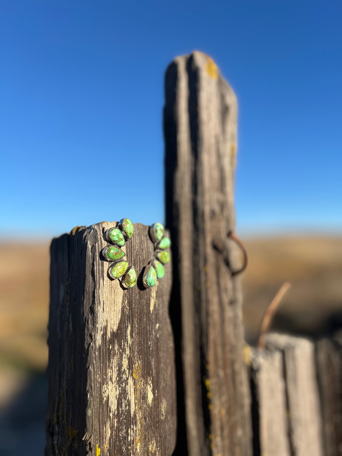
the rusty wire loop range from camera	34.4 cm.
